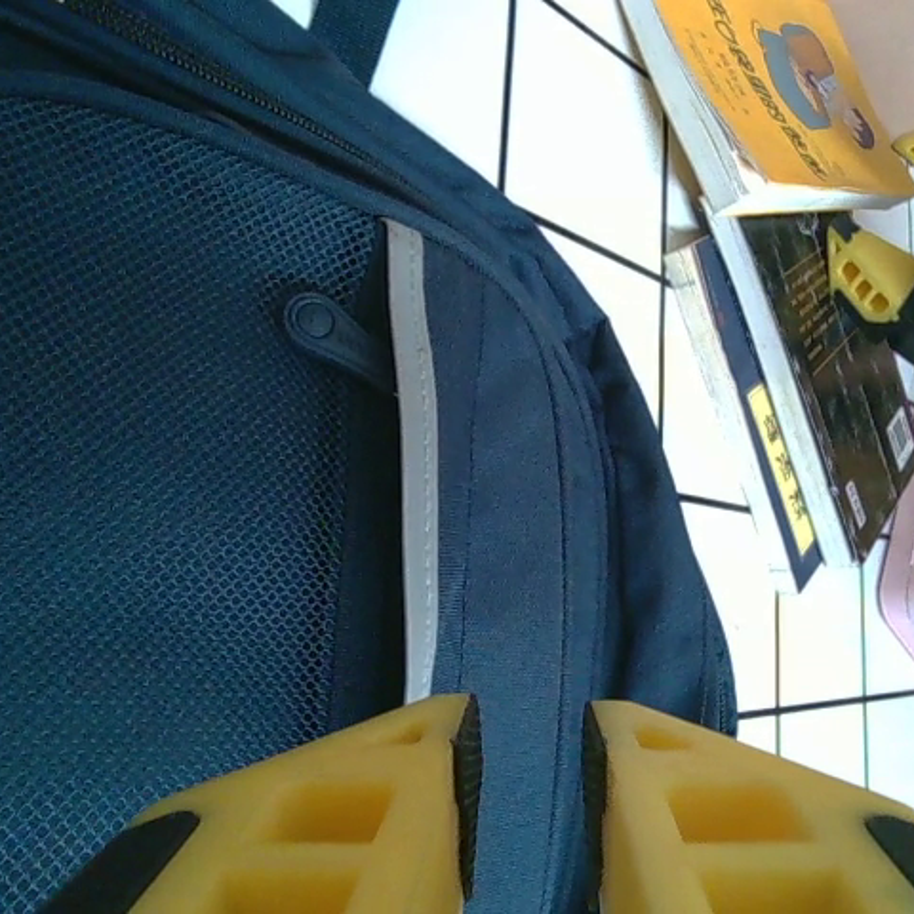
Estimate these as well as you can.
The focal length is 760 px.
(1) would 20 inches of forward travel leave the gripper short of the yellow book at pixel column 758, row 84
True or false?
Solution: False.
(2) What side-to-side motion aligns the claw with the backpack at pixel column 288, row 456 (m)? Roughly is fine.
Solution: Left: 0.05 meters.
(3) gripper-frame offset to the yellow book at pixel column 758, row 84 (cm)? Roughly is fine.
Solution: Right: 11 centimeters, up: 7 centimeters, forward: 35 centimeters.
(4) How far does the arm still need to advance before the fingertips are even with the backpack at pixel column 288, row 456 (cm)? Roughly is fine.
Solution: 7 centimeters.
